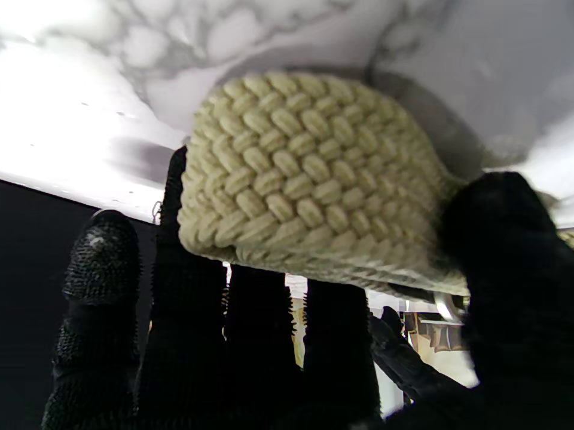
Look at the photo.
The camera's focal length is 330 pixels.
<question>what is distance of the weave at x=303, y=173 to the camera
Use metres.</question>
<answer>0.061 metres</answer>
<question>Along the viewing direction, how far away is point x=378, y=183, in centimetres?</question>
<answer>6.5 centimetres</answer>
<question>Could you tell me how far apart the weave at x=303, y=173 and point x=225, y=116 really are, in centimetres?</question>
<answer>1.9 centimetres</answer>
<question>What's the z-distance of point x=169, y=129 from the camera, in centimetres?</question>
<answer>8.8 centimetres</answer>
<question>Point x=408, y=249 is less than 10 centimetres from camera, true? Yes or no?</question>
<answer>Yes</answer>
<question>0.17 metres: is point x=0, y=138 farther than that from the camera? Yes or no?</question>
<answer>No</answer>
